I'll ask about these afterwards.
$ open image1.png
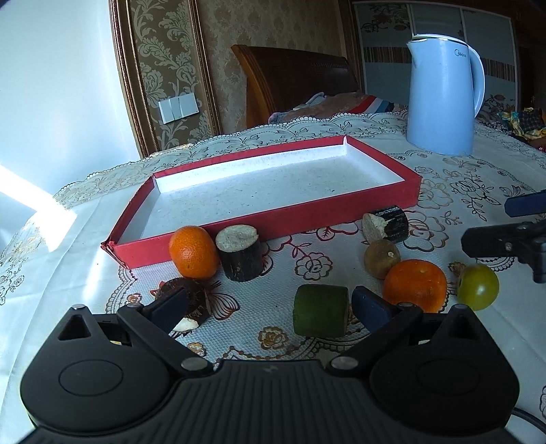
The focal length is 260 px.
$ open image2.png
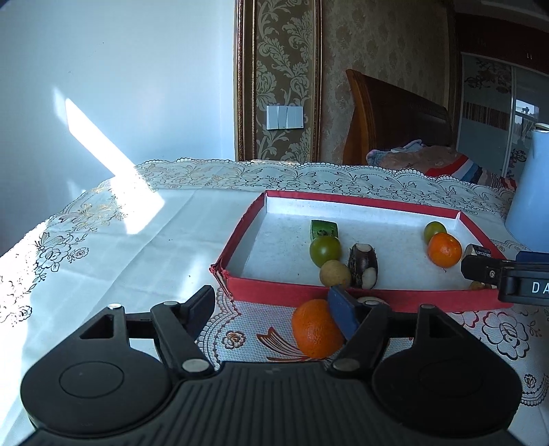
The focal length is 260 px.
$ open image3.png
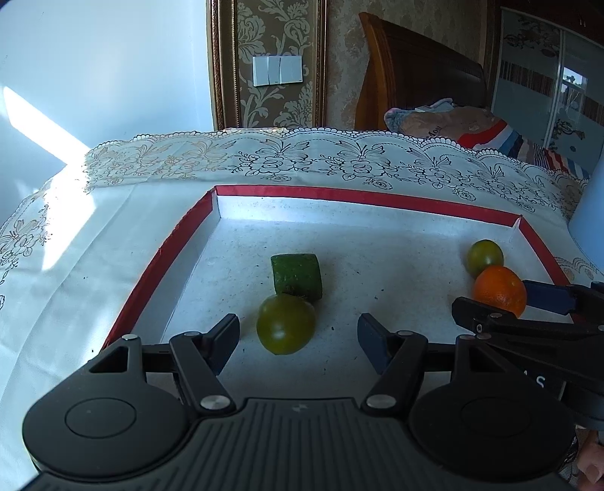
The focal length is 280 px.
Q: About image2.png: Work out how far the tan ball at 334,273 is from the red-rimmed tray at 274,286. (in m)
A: 0.059 meters
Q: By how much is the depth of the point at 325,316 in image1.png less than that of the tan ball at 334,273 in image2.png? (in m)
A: 0.089 meters
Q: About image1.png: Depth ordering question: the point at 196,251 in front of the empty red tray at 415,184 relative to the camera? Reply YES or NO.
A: YES
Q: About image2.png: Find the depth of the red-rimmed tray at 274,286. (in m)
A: 0.195 meters
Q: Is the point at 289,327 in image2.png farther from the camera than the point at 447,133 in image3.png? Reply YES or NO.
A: NO
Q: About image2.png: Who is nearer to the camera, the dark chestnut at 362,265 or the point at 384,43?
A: the dark chestnut at 362,265
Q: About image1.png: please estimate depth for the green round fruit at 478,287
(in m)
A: 0.123 meters
